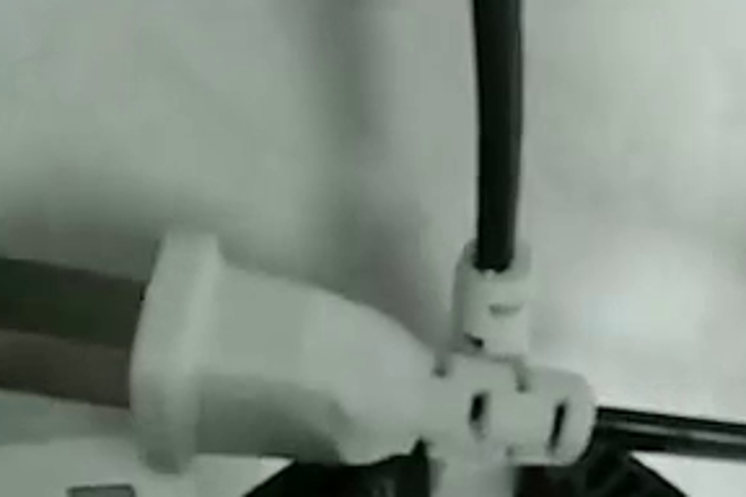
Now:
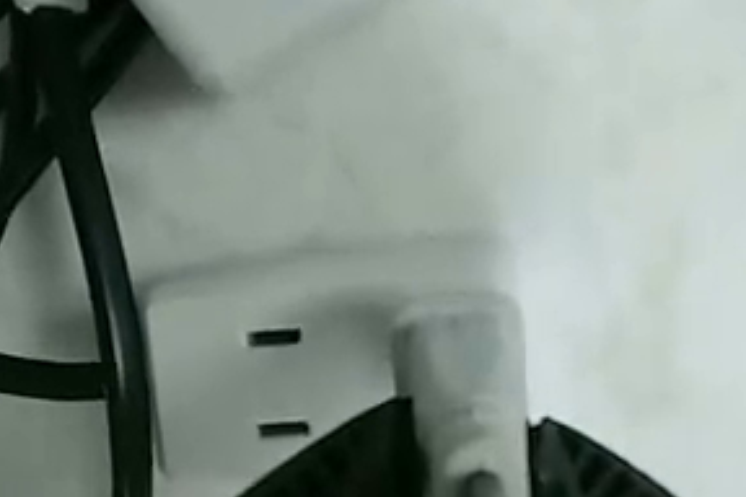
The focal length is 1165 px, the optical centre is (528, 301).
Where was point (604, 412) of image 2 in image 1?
hidden
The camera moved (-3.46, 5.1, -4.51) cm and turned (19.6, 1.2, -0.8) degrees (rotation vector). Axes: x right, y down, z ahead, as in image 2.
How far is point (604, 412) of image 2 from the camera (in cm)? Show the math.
Match in image 1: hidden, so can't triangulate
Depth ≈ 16.7 cm
